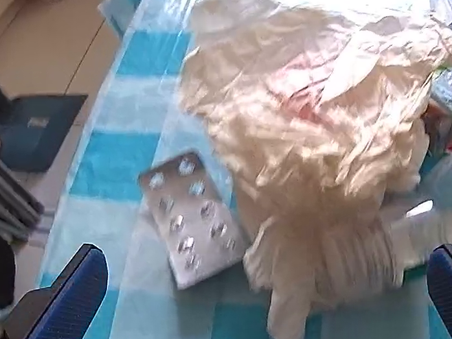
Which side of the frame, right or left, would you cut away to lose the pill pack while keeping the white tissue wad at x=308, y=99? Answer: left
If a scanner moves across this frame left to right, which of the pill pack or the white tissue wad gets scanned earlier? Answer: the pill pack
